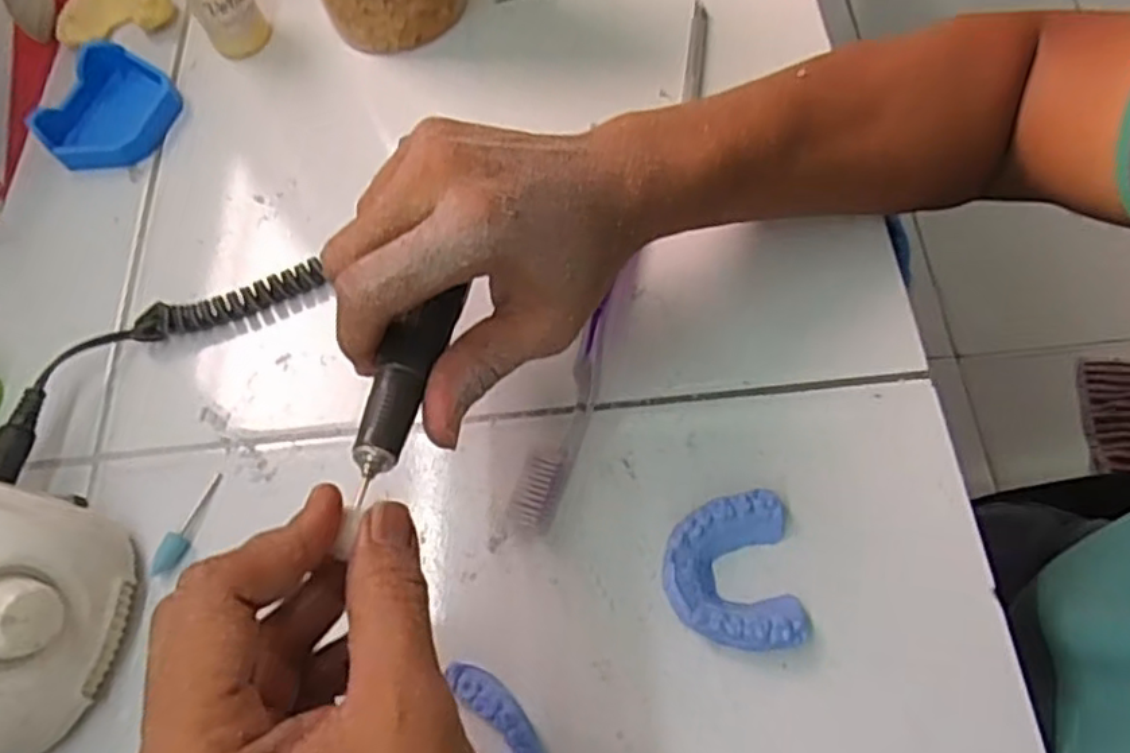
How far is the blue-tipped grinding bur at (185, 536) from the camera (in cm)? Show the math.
Opposite edges: (219, 472), (165, 580)
Real size ~ 5.5 cm
Size in pixels = sqrt((219 - 165)**2 + (580 - 472)**2) = 121 px
Focal length ~ 820 px
Distance = focal length * real size / size in pixels = 820 * 5.5 / 121 = 37.3 cm
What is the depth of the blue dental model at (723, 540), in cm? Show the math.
Opposite edges: (757, 489), (757, 656)
Real size ~ 6.9 cm
Size in pixels = 656 - 489 = 167 px
Distance = focal length * real size / size in pixels = 820 * 6.9 / 167 = 33.9 cm
